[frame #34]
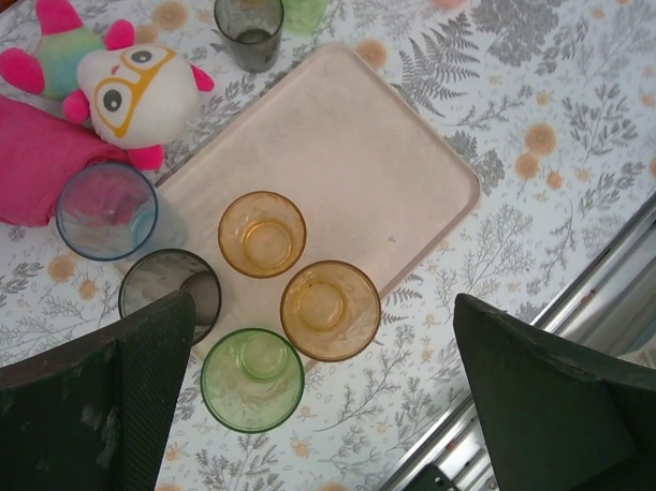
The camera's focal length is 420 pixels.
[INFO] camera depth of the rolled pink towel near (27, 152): 16.1in
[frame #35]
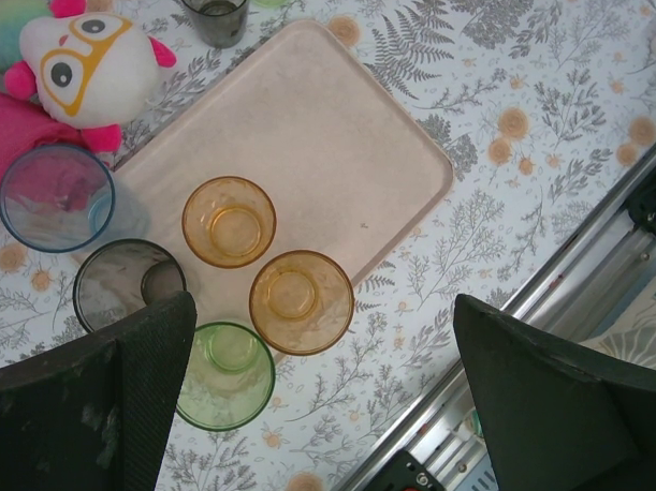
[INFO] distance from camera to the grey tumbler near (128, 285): 16.1in
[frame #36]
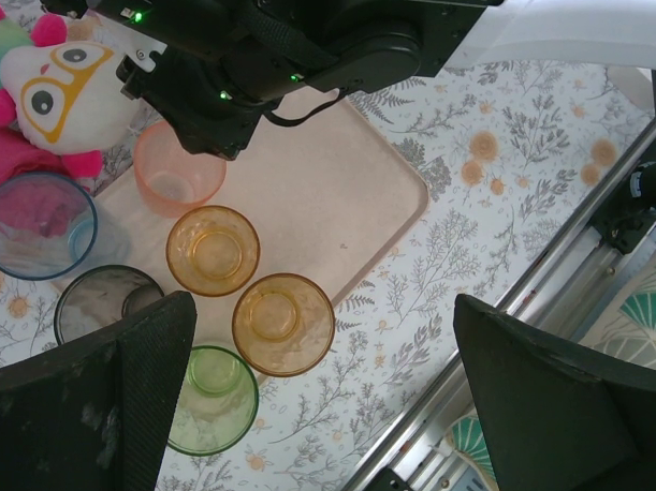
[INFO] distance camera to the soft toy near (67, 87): 15.0in
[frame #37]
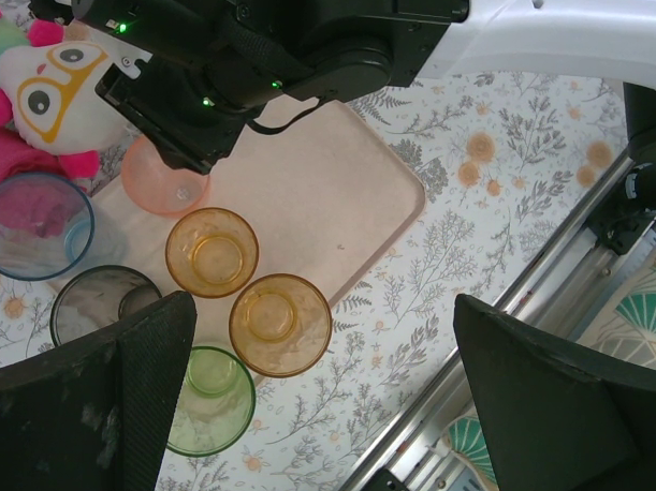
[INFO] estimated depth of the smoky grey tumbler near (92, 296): 14.4in
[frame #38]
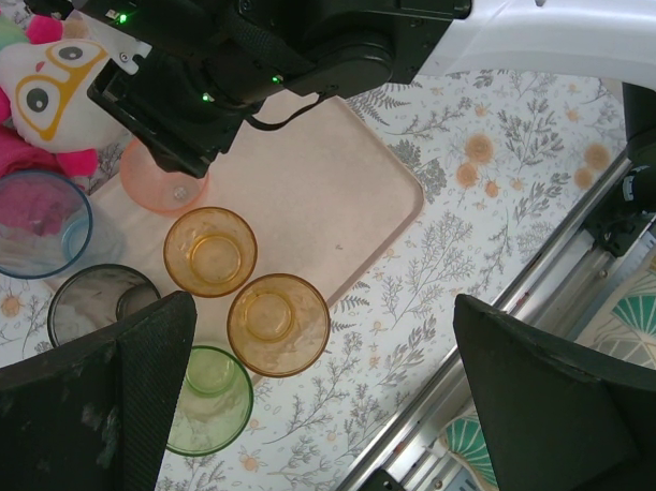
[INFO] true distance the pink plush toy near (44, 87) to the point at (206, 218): 7.4in
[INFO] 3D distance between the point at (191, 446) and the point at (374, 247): 11.4in
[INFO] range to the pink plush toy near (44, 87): 14.8in
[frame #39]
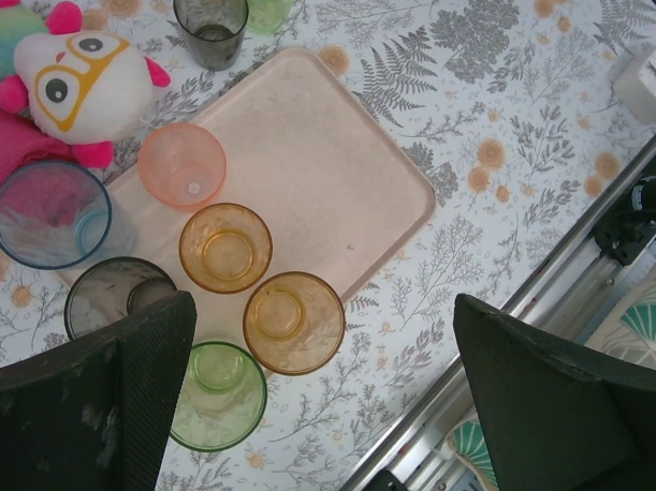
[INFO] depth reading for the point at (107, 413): 3.5in
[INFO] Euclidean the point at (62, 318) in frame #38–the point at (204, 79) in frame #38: 8.4in
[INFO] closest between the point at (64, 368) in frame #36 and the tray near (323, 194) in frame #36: the point at (64, 368) in frame #36
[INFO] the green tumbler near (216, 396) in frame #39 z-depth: 17.2in
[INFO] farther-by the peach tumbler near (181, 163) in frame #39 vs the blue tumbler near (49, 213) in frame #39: 2.4in
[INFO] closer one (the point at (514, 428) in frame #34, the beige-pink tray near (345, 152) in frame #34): the point at (514, 428) in frame #34
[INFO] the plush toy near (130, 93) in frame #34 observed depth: 16.3in
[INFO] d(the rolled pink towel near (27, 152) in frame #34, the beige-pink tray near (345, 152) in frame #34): 13.2in
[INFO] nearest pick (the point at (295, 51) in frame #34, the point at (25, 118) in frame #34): the point at (25, 118) in frame #34
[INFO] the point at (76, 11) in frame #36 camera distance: 9.9in
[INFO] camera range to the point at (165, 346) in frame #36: 4.8in
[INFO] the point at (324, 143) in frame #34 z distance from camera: 19.9in
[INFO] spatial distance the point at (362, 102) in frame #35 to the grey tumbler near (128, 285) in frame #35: 12.9in
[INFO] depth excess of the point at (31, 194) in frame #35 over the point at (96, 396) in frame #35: 10.0in
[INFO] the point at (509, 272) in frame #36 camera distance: 21.1in
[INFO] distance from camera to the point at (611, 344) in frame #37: 17.0in
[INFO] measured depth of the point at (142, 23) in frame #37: 7.6in
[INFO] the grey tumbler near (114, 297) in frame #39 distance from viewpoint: 15.6in
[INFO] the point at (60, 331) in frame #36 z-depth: 12.0in
